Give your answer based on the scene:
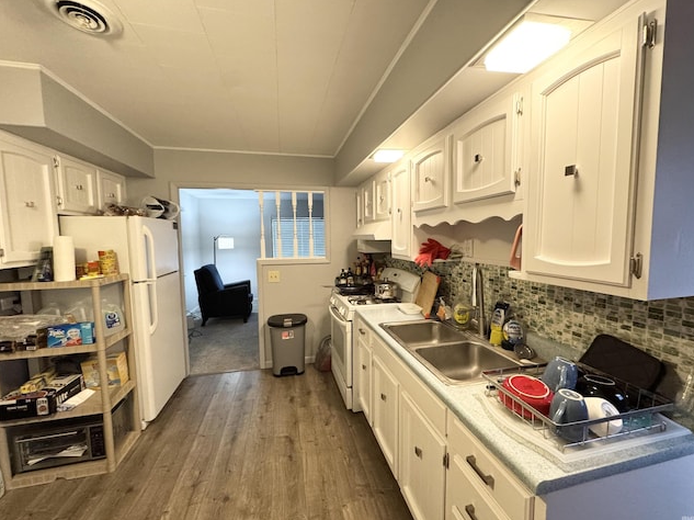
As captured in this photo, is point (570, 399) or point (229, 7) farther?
point (229, 7)

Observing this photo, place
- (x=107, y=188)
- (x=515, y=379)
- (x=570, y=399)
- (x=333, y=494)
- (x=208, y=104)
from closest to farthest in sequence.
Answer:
(x=570, y=399), (x=515, y=379), (x=333, y=494), (x=208, y=104), (x=107, y=188)

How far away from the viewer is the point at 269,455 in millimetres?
2091

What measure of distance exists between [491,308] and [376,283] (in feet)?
4.22

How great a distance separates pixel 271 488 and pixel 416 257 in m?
1.62

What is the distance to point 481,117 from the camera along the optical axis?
1.31m

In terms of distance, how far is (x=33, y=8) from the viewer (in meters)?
1.26

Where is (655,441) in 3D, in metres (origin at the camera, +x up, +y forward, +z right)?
(-0.49, 0.84, 0.83)

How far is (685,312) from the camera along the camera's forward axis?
0.92 meters

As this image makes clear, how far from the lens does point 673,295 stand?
2.50 ft

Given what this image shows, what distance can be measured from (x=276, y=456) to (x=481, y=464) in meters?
1.59

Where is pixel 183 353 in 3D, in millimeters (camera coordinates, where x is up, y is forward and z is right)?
(-953, 3188, -1657)

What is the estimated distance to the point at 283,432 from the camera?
7.66ft

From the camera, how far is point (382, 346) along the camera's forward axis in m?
1.85

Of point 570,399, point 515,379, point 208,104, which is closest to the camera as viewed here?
point 570,399

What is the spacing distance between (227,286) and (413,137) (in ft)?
14.7

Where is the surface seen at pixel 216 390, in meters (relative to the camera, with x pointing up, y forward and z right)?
(-1.24, 3.00, -1.25)

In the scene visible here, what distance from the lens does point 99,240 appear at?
2226 millimetres

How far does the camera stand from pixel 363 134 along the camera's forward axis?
230 cm

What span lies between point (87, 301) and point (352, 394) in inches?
79.2

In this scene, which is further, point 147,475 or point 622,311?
point 147,475

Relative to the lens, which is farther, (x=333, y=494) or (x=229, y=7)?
(x=333, y=494)

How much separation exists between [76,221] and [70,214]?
118 mm
